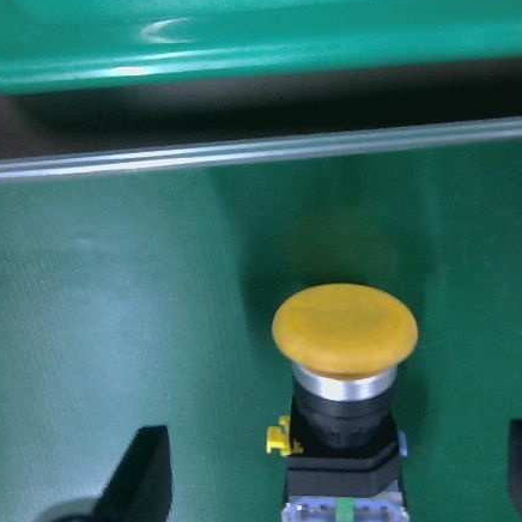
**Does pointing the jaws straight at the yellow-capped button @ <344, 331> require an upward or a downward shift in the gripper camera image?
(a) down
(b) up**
b

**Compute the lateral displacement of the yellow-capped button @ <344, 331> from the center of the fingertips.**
Right 0.2 centimetres

